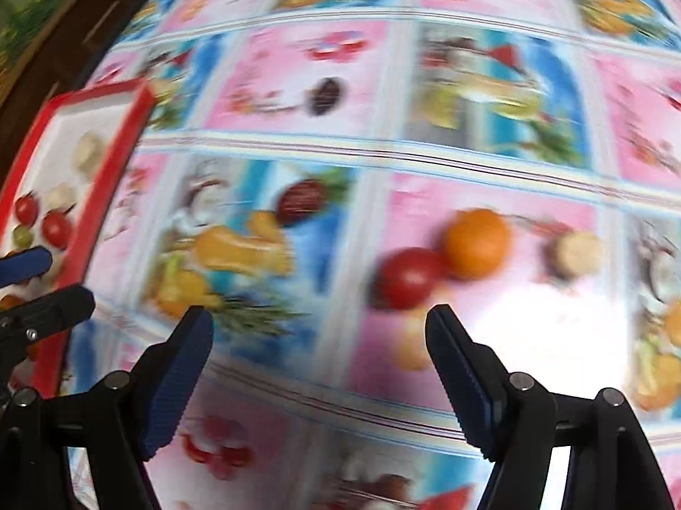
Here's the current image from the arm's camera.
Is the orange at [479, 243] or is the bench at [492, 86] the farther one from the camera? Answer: the bench
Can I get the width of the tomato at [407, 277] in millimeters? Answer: 34 millimeters
